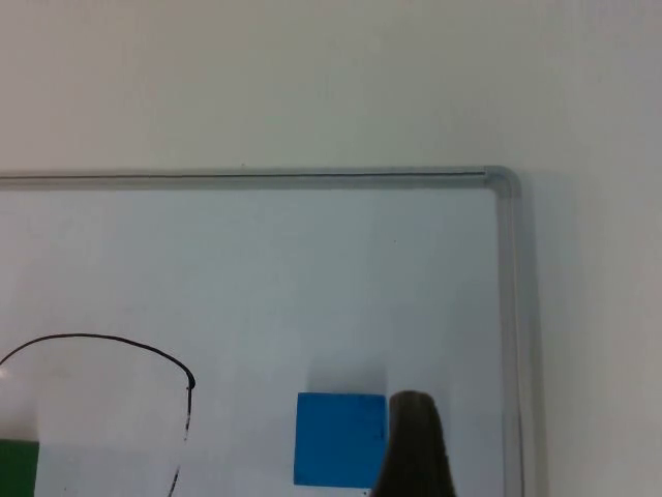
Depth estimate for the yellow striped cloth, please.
I can't spot any yellow striped cloth.
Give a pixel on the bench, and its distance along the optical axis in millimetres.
This photo doesn't show any bench.
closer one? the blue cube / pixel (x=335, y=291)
The blue cube
